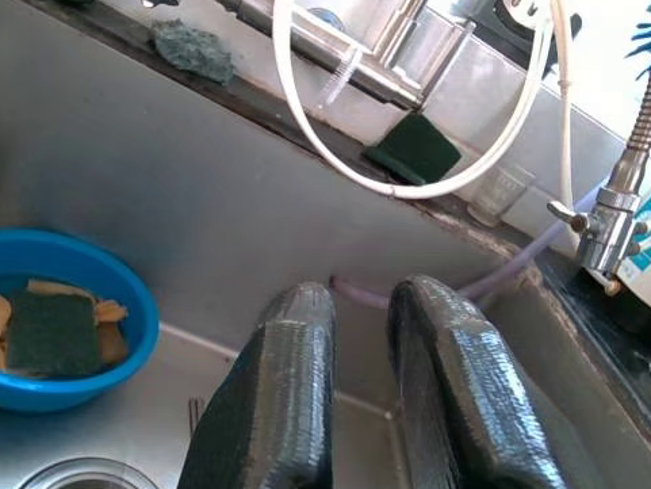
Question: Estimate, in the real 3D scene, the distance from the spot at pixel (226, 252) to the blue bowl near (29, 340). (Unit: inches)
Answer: That's roughly 6.7 inches.

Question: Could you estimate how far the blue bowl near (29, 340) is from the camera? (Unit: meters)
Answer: Looks like 0.395 meters.

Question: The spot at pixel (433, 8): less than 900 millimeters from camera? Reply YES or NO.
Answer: YES

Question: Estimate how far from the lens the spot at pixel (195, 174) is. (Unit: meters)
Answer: That's 0.441 meters.

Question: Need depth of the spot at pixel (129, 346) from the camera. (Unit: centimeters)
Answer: The spot at pixel (129, 346) sits about 43.9 centimeters away.

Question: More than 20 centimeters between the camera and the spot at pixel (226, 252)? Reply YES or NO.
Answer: YES

